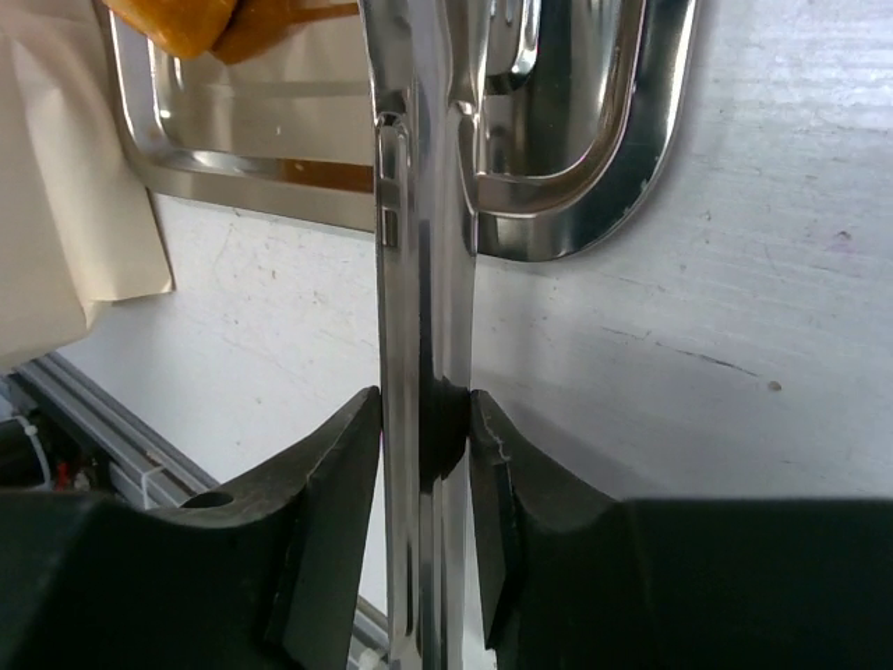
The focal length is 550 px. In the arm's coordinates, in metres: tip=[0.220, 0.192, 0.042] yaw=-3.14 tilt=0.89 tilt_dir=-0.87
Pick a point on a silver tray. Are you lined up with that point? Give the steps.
Silver tray: pixel (268, 133)
Where the gripper would land if it went straight down: (423, 404)
Error right in the picture ≈ -0.098 m
Error up in the picture ≈ 0.079 m
Picture right, in the arm's axes = (cos(yaw), sin(yaw)) = (cos(-3.14), sin(-3.14)) = (-1.000, -0.002)
Picture up, in the arm's axes = (-sin(yaw), cos(yaw)) = (0.002, -1.000)
Move = error right · picture right + error up · picture up = -0.098 · (-1.000, -0.002) + 0.079 · (0.002, -1.000) = (0.098, -0.079) m
Goal = tip + move = (0.220, 0.192) + (0.098, -0.079) = (0.318, 0.113) m
Length of the move = √(0.098² + (-0.079)²) = 0.126 m
Lined up (within 0.02 m)? 0.126 ≥ 0.02, so no
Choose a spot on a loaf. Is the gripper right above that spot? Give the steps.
Loaf: pixel (184, 27)
Where the gripper would land if it went straight down: (423, 404)
Error right in the picture ≈ -0.116 m
Error up in the picture ≈ 0.114 m
Picture right, in the arm's axes = (cos(yaw), sin(yaw)) = (cos(-3.14), sin(-3.14)) = (-1.000, -0.002)
Picture up, in the arm's axes = (-sin(yaw), cos(yaw)) = (0.002, -1.000)
Move = error right · picture right + error up · picture up = -0.116 · (-1.000, -0.002) + 0.114 · (0.002, -1.000) = (0.116, -0.114) m
Goal = tip + move = (0.220, 0.192) + (0.116, -0.114) = (0.336, 0.078) m
Length of the move = √(0.116² + (-0.114)²) = 0.163 m
Lined up (within 0.02 m)? 0.163 ≥ 0.02, so no
